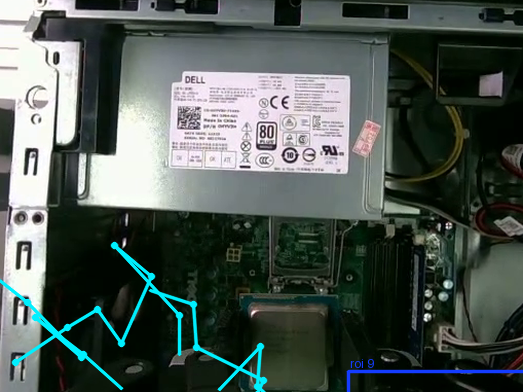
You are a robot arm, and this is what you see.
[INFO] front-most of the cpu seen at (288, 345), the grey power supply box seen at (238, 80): the cpu
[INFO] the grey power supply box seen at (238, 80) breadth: 3.1 inches
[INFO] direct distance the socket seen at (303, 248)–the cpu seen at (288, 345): 6.5 inches
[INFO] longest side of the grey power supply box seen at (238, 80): 4.5 inches
